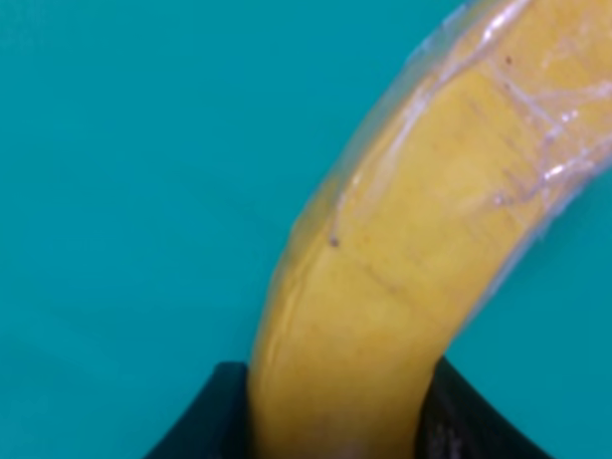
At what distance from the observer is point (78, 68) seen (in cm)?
20.7

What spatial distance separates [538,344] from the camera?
0.23 m

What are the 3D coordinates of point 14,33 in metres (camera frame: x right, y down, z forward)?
(-0.098, -0.066, 0.204)

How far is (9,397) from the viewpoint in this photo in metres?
0.23

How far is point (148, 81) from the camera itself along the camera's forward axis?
0.689 feet

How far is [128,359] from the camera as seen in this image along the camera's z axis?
22.8 cm

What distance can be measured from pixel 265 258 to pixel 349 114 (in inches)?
2.41

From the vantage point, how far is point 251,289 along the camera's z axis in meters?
0.23

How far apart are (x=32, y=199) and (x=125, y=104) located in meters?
0.05

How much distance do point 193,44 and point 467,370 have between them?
6.23 inches

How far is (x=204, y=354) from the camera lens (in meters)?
0.23

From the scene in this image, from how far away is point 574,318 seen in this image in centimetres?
23.4

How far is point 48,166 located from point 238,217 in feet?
0.22

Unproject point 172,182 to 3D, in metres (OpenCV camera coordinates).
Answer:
(-0.048, -0.017, 0.217)

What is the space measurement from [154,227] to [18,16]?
0.08 meters

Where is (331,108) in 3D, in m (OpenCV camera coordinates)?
(0.009, -0.044, 0.217)

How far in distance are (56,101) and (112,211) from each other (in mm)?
42

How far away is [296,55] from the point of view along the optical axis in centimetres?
21.3
